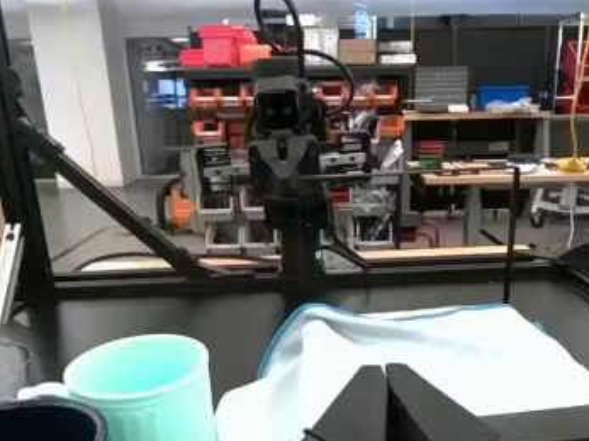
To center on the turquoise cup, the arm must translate left.
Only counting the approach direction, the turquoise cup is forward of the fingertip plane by 23 cm.
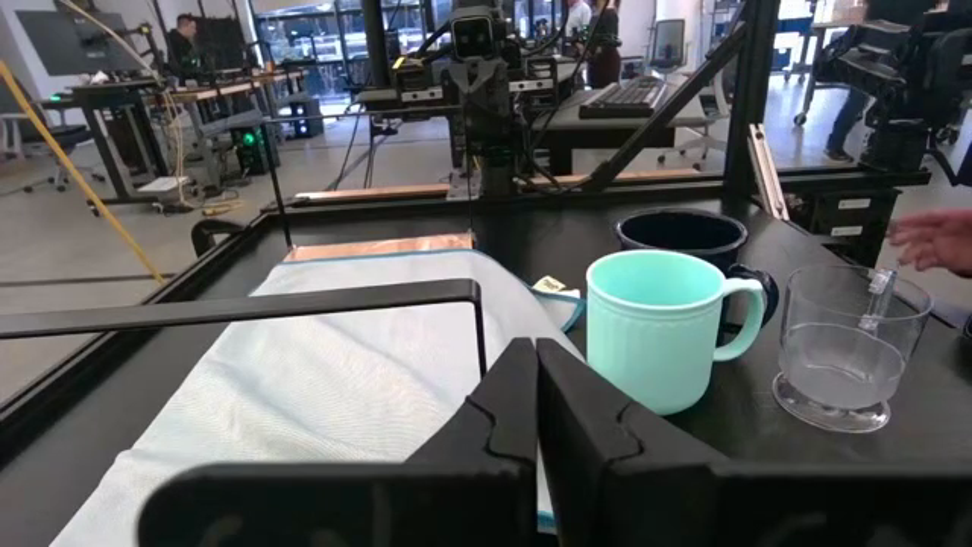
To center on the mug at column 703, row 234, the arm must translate right.
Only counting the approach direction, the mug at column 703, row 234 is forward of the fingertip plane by 31 cm.
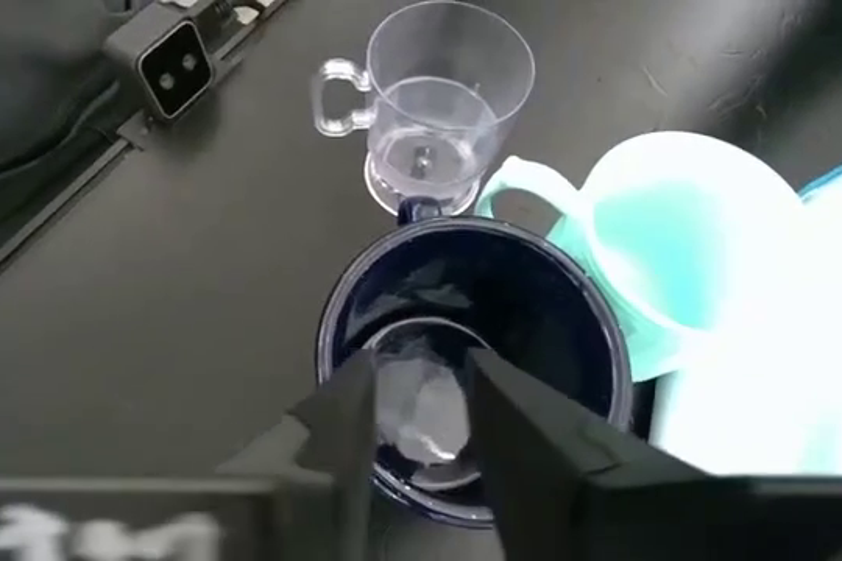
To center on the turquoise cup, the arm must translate right.
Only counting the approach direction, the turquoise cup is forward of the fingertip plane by 11 cm.
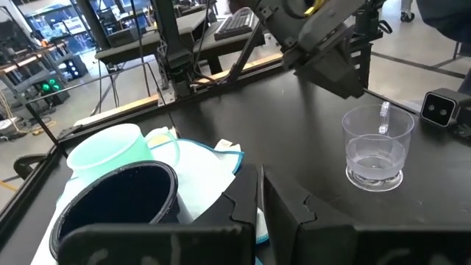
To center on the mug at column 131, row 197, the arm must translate left.
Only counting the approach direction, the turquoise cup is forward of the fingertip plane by 15 cm.
